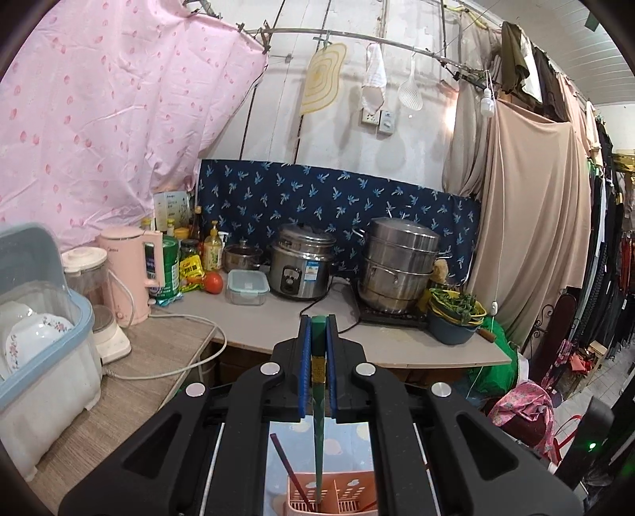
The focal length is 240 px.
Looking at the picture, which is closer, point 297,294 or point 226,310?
point 226,310

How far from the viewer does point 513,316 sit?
107.7 centimetres

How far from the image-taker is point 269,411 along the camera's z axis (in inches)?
2.50

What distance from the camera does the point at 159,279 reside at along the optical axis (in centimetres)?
55.8

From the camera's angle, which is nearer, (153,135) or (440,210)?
(153,135)

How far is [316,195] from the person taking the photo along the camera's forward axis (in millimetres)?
1097

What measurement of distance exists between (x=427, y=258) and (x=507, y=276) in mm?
677

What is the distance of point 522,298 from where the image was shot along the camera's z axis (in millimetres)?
1016

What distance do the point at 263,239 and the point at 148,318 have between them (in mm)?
719

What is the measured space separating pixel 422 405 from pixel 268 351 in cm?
62.2

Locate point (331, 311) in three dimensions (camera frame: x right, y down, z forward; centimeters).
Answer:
(5.2, 20.5, 91.0)

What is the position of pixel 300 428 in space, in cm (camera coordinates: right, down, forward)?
(-3.8, 35.9, 42.0)

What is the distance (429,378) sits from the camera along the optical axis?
31.97 inches

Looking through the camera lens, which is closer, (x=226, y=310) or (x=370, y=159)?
(x=226, y=310)

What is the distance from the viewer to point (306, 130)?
112.1 centimetres

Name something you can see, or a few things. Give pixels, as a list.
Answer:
- green chopstick (318, 417)

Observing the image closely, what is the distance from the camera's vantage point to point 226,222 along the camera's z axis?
1166 millimetres

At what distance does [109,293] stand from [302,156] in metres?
1.035
